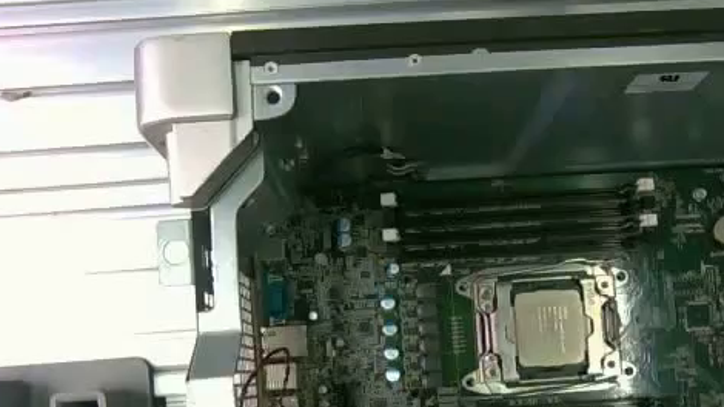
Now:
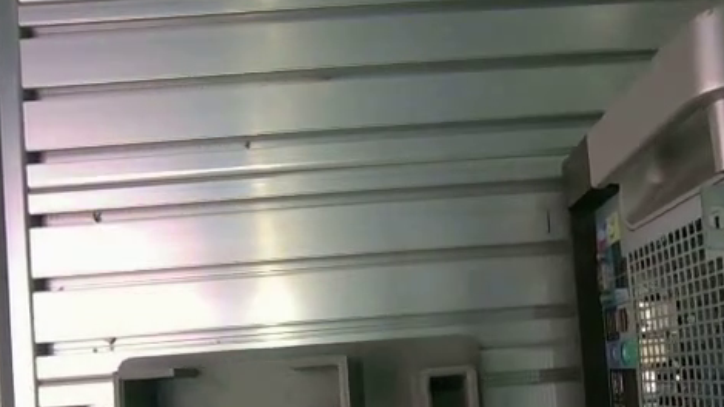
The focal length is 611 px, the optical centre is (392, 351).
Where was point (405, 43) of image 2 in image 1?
[86, 65]
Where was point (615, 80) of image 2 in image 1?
hidden
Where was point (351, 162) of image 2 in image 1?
[30, 185]
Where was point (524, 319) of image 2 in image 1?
hidden
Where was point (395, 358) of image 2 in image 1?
[63, 381]
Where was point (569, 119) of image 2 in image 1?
hidden
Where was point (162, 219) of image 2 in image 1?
out of view
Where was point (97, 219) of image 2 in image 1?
out of view
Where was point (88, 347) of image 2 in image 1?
out of view
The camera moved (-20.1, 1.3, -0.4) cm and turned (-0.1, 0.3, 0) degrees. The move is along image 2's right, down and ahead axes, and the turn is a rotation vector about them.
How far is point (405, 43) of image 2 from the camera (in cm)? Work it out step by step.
In image 1: (86, 65)
Lens distortion: small
Corrected for the turn = (86, 65) rotated by (0.1, -0.3, 0) degrees = (82, 63)
Disparity in x = 82 − 405 = -323 px
Pixels from centre = 82 − 392 = -310 px
Depth = (focal length × move right − pixels from centre × move ahead) / disparity = (611 × (-20.1) − (-310) × (-0.4)) / (-323) = (-12281.1 − 124) / (-323) = -12405.1 / (-323) = 38.4 cm
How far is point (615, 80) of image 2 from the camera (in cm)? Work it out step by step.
In image 1: hidden, so can't triangulate
Depth ≈ 37.9 cm
